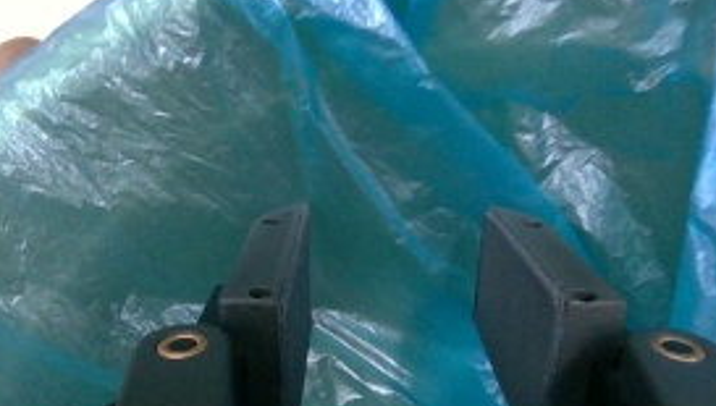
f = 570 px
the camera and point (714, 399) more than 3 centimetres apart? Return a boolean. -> true
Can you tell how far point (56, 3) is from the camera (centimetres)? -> Maybe 35 centimetres.
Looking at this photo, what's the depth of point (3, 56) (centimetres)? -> Roughly 34 centimetres.
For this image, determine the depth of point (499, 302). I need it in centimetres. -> It's roughly 10 centimetres from the lens.
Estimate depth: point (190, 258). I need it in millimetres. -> Around 198 millimetres.
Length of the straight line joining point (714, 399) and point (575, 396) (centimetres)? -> Around 2 centimetres.
